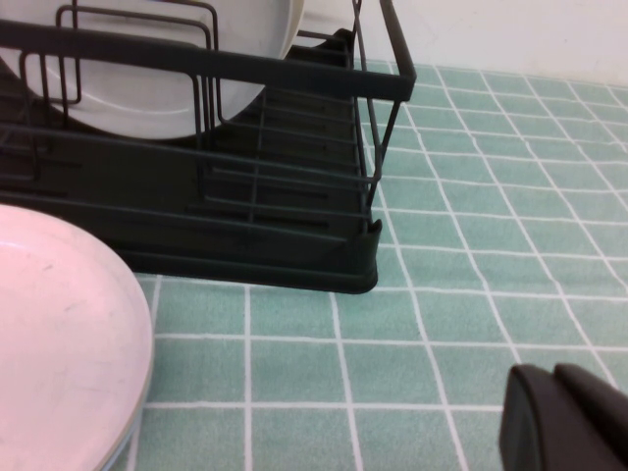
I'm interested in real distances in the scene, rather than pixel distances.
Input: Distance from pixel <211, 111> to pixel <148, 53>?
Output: Roughly 9.7 centimeters.
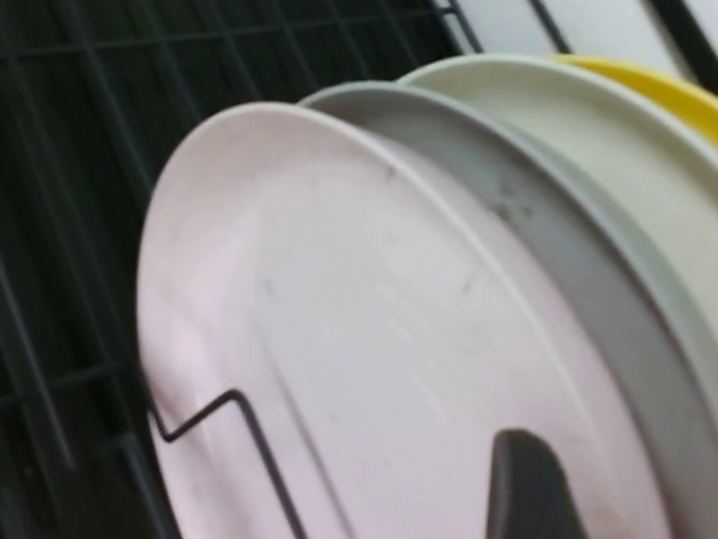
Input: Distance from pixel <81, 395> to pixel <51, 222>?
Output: Roughly 6.7 centimeters.
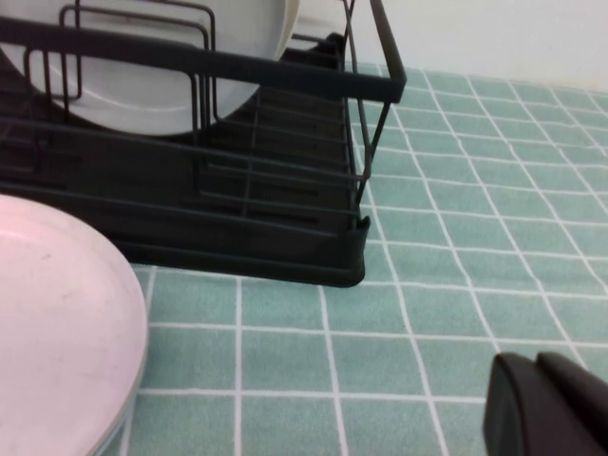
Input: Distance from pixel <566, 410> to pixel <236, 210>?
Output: Roughly 28.5 centimeters.
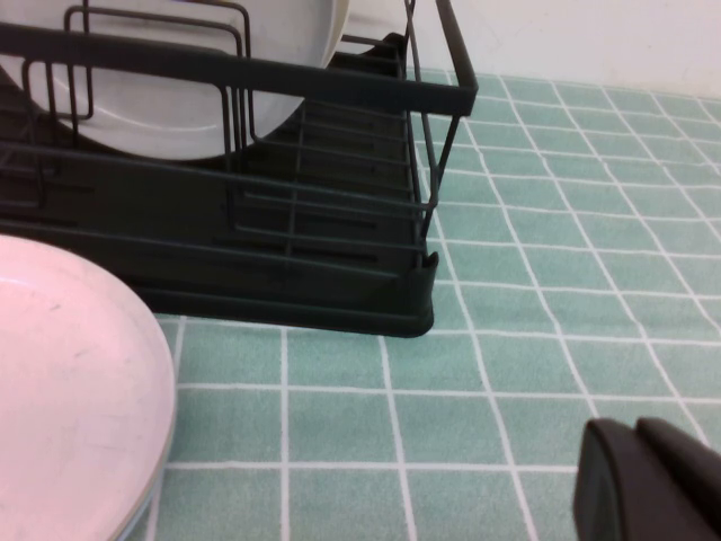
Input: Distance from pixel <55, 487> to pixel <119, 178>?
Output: Roughly 18.1 centimeters.
